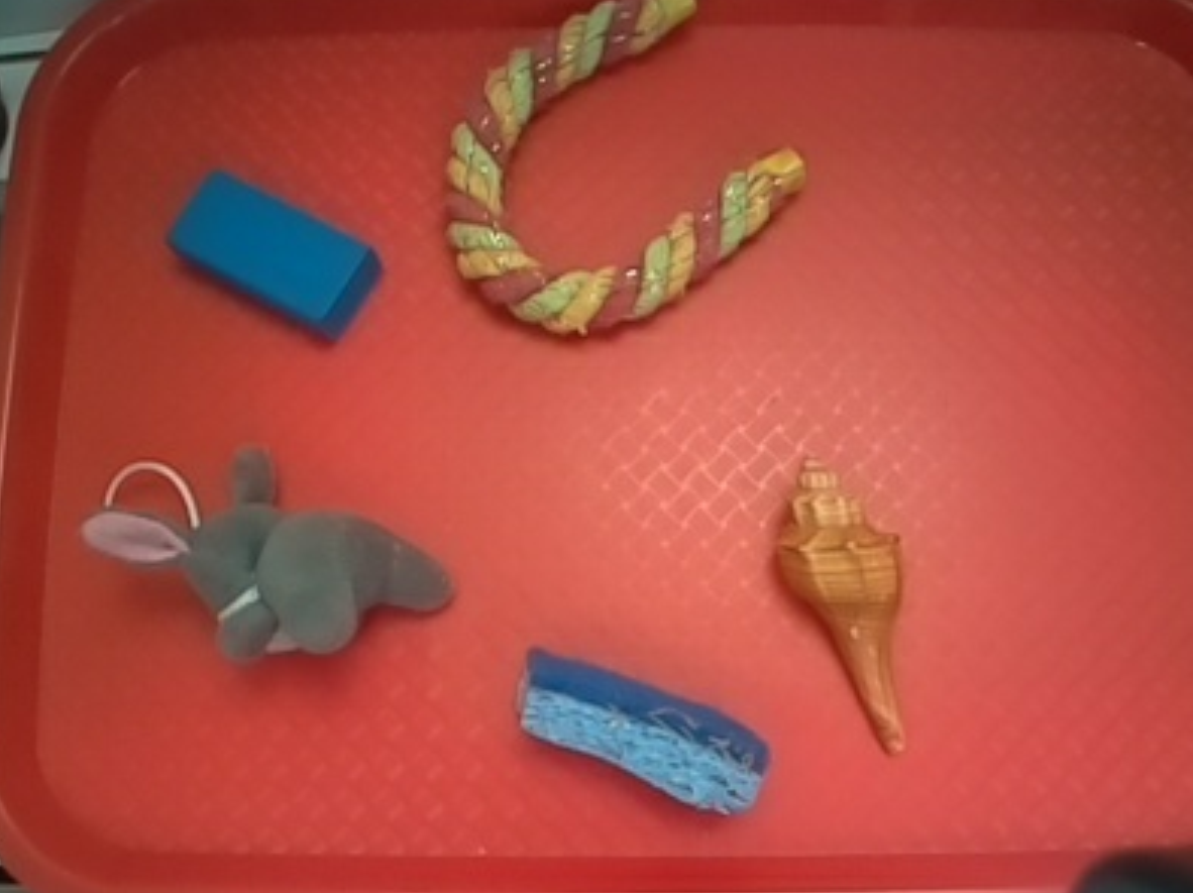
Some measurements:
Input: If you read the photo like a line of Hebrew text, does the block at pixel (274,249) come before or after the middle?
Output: after
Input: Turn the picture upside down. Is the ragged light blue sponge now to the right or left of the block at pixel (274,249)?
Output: left
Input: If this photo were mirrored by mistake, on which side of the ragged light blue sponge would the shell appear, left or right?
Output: left
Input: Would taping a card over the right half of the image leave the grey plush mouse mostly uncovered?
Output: yes
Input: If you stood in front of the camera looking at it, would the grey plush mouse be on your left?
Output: no
